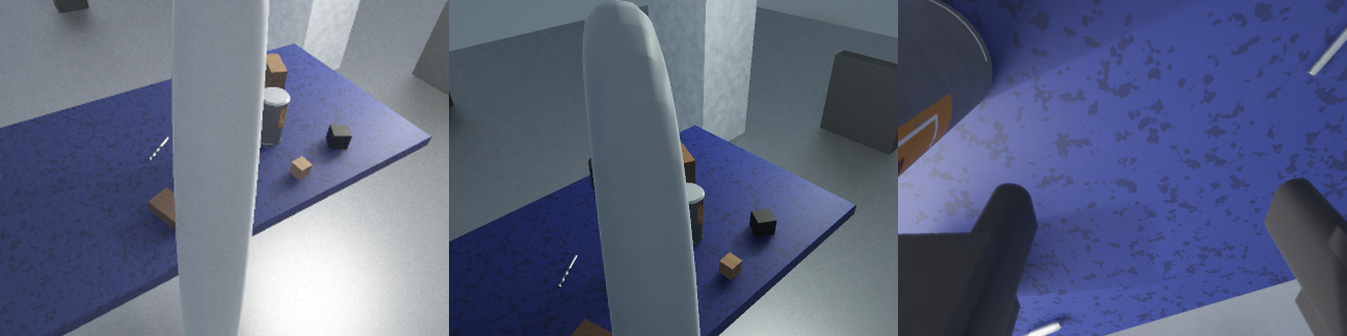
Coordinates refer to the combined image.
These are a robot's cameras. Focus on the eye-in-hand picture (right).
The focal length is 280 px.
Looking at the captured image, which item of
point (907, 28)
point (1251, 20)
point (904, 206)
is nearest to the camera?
point (907, 28)

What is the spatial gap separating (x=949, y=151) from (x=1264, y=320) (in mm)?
2387

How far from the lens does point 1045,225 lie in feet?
0.819

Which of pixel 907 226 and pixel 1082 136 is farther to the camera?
pixel 907 226

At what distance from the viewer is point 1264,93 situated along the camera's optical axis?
0.191 metres

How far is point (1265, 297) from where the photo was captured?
1.853m

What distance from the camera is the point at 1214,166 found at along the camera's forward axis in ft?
0.730

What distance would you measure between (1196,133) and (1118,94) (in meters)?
0.063

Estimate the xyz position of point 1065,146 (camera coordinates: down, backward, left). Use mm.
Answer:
(-16, -208, 42)

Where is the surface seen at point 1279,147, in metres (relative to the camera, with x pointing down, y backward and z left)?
(-0.016, -0.215, -0.118)

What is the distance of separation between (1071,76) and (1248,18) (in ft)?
0.362

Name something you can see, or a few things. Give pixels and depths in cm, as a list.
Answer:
- plug (1045, 328): 32.4 cm

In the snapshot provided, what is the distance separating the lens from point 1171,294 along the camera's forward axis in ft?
1.026

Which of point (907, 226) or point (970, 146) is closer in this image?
point (970, 146)

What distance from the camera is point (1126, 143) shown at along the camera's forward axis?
209mm

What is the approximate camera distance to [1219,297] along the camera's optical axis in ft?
1.046

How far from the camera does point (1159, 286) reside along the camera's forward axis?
0.304 meters

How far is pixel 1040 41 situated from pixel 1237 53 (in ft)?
0.395
